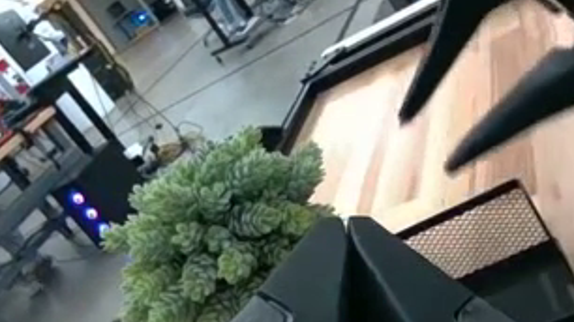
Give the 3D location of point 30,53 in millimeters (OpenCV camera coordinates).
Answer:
(-1657, -700, 3944)

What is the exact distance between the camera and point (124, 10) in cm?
529.7

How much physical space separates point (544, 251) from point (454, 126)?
0.685ft

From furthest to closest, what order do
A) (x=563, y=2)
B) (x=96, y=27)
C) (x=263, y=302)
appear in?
(x=96, y=27) > (x=563, y=2) > (x=263, y=302)

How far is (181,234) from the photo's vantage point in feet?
1.128

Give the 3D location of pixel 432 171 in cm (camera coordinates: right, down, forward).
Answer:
(11.6, 0.8, 48.3)

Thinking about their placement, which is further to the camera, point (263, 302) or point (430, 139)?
point (430, 139)

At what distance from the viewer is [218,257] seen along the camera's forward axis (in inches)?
13.30

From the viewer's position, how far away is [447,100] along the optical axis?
0.571 m

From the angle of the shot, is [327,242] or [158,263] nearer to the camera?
[327,242]

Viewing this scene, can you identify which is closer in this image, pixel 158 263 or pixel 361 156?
pixel 158 263

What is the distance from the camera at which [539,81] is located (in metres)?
0.250

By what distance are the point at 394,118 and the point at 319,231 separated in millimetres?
521

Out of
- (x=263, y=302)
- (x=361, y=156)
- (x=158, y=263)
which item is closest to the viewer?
(x=263, y=302)

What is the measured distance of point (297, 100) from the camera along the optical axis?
78.5cm

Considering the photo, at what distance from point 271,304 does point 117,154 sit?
12.859ft

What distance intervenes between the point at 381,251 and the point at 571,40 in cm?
50.3

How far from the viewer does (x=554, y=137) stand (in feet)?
1.379

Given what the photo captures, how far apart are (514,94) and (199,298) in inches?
7.51

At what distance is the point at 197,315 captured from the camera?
336mm

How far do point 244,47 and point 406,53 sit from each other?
4.726 meters

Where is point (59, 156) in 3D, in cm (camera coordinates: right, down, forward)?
(-141.0, -3.0, 379.2)

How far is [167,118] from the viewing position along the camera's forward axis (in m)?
4.739
